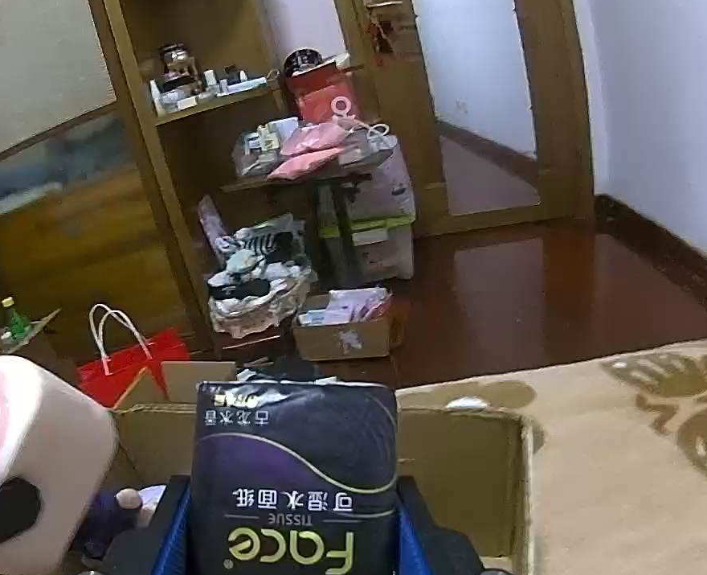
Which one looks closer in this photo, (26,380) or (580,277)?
(26,380)

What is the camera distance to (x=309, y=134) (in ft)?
3.614

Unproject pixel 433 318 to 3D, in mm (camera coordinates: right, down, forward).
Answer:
(230, 86, 1415)

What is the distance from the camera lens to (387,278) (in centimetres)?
159.4

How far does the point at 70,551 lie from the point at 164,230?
112.5 cm

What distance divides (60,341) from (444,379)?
103.0 centimetres

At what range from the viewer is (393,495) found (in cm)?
9.7

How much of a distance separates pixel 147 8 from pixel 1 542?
4.700 ft

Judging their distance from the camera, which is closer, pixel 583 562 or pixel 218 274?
pixel 583 562

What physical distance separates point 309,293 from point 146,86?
70.4 cm

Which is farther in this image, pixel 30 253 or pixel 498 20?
pixel 498 20

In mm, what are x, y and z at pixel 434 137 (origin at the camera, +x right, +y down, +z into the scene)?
(308, -566, 1790)

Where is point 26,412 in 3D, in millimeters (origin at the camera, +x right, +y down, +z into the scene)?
(-101, 36, 126)

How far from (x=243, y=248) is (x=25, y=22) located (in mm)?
904

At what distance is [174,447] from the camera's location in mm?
257

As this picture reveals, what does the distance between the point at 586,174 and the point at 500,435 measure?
1.969 meters

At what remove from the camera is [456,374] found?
3.836 feet

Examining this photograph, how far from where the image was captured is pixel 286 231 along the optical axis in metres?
1.434

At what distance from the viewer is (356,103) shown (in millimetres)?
1610

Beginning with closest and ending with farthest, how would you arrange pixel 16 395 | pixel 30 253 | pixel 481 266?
pixel 16 395 → pixel 30 253 → pixel 481 266

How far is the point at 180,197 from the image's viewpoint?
1.227 meters

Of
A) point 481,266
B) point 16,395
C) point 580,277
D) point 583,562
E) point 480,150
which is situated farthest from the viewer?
point 480,150

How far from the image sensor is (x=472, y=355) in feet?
4.053
